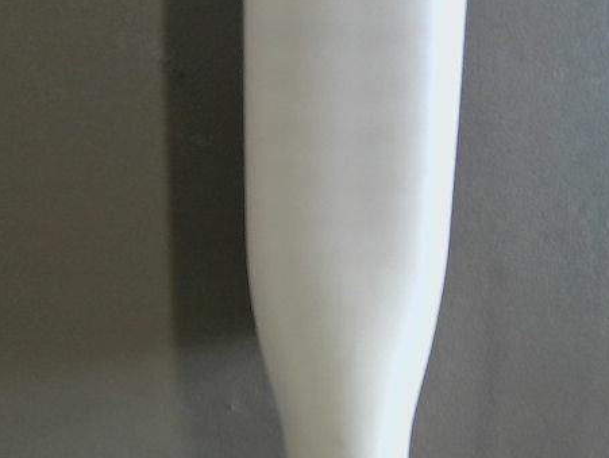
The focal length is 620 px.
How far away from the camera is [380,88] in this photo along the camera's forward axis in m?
0.136

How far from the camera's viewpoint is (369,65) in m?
0.136

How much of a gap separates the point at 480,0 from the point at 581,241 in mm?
73

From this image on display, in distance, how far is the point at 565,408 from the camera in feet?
0.613

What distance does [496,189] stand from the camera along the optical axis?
0.585 ft

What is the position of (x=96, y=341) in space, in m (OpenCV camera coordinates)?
(-0.057, 0.031, 0.169)

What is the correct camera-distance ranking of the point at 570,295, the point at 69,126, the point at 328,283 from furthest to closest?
the point at 570,295, the point at 69,126, the point at 328,283

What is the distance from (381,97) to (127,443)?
117 mm

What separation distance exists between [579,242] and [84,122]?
0.466ft

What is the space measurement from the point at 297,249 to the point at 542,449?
0.355ft

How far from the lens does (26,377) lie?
16.8 centimetres

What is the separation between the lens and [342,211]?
13.4cm

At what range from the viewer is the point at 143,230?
16.8cm

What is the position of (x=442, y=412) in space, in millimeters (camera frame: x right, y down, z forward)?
(40, 54, 183)

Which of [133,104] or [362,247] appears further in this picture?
[133,104]

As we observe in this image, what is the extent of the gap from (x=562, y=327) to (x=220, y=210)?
105 mm

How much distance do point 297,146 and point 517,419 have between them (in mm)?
110

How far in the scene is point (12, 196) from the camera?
164 mm

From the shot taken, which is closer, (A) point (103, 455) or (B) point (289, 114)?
(B) point (289, 114)

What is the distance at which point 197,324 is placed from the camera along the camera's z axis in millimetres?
172

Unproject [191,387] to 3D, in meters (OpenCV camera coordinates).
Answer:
(-0.032, 0.045, 0.173)

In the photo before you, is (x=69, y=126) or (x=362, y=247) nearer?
(x=362, y=247)

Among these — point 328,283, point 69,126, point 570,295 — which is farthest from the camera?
point 570,295
